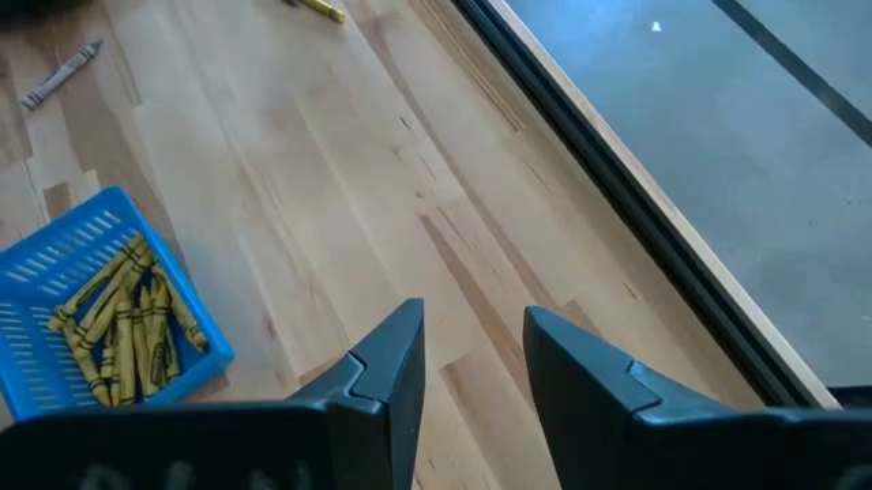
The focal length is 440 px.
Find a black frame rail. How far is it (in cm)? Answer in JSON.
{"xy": [758, 361], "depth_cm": 30.2}
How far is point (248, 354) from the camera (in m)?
0.322
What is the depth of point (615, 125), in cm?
139.1
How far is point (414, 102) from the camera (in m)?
0.397
